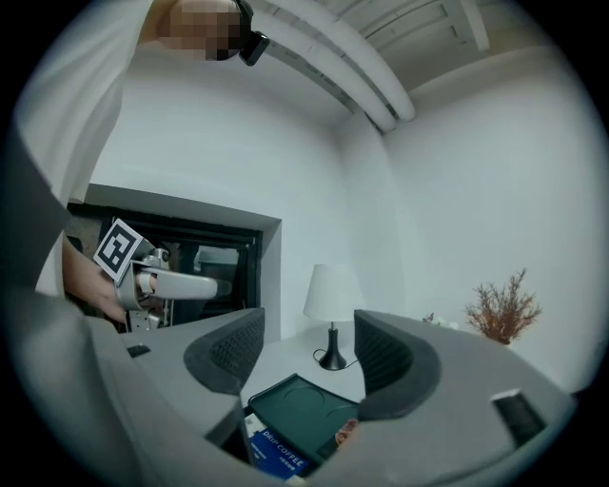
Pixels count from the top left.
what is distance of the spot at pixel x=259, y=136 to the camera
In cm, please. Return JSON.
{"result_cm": 72.7}
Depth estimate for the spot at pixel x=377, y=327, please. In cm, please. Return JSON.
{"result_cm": 6.4}
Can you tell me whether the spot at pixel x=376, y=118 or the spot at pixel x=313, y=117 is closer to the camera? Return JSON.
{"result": "spot at pixel x=376, y=118"}
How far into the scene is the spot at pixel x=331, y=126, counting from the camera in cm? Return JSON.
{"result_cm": 127.9}
